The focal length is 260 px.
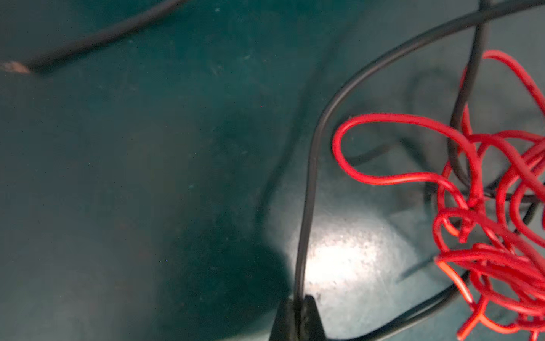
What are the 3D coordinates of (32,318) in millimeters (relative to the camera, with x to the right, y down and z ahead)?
(-81, 47, 94)

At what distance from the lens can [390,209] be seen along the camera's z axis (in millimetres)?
109

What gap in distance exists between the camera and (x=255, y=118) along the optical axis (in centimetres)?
9.6

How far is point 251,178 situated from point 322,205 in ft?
0.100

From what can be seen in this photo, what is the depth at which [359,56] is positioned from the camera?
0.324ft

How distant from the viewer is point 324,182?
10.3cm

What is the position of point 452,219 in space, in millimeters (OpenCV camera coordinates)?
(82, 21, 111)

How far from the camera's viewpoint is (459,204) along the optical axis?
3.80 inches

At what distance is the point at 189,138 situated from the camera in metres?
0.094

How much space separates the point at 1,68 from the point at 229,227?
0.083 metres

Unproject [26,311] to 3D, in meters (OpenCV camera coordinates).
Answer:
(-0.082, 0.044, 0.093)

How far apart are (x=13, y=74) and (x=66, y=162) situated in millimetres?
28

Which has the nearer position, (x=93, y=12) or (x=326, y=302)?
(x=93, y=12)

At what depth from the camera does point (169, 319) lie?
10.1 cm

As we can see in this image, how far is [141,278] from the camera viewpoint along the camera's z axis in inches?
3.84

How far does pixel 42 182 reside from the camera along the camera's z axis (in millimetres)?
89

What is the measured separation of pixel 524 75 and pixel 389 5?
6.0 centimetres

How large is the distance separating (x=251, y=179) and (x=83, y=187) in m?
0.056

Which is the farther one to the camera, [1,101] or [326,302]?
[326,302]

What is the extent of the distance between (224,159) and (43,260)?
0.067 meters
